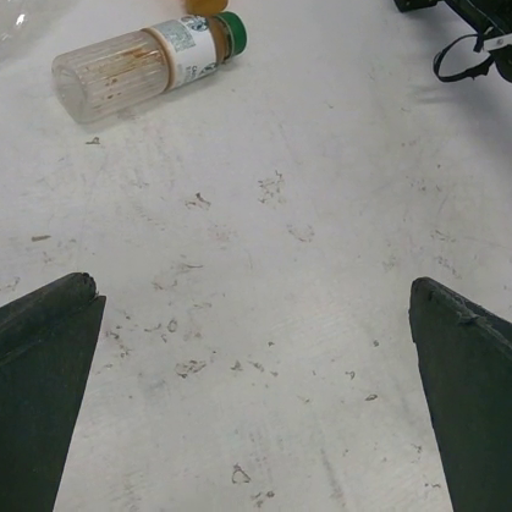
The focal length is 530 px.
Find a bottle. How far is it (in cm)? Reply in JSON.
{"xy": [119, 71], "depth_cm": 40.1}
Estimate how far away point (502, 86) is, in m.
0.666
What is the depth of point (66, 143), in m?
0.410
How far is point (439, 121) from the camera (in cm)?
59.0
